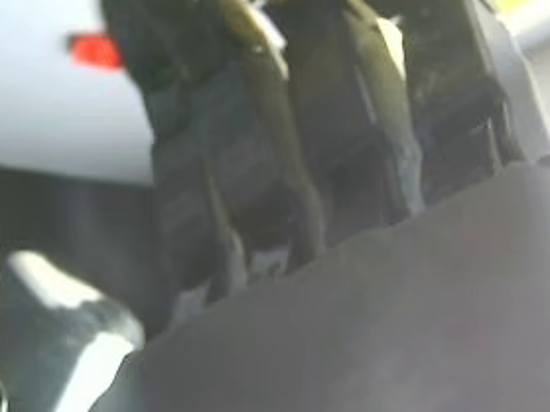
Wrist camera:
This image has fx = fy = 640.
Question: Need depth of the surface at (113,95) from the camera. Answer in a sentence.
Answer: The surface at (113,95) appears at a camera distance of 540 mm.

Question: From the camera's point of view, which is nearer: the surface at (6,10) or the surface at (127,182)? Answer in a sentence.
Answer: Looking at the surface at (6,10) and the surface at (127,182), what sits nearer the lens is the surface at (6,10).

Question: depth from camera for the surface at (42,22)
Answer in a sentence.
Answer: The z-distance from the camera to the surface at (42,22) is 408 mm.

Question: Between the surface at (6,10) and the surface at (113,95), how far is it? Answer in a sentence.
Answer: A string stretched from the surface at (113,95) to the surface at (6,10) would measure 156 mm.

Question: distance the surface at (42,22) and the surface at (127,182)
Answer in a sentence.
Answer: Between the surface at (42,22) and the surface at (127,182), the distance is 438 mm.

